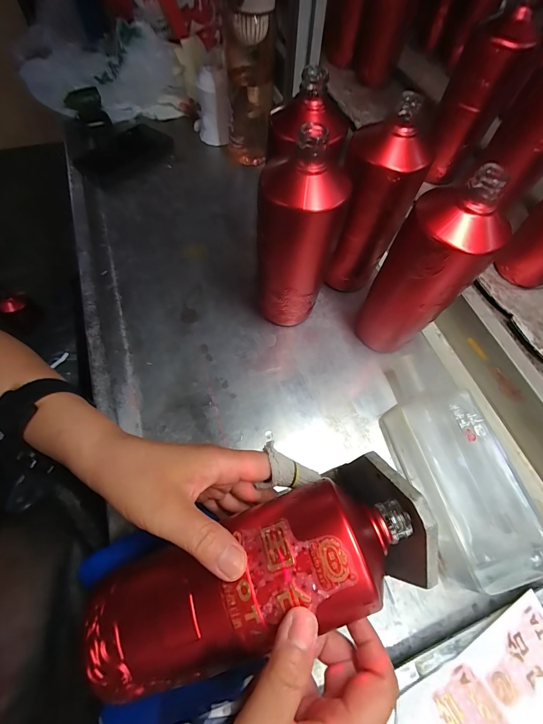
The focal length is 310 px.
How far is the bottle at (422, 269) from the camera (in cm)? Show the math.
Edge pixels: (507, 172), (355, 334)
Physical size ≈ 23.5 cm
Size in the image = √((507 - 355)² + (334 - 172)²) = 222 px
Distance = focal length · physical size / size in the image = 310 · 23.5 / 222 = 32.8 cm
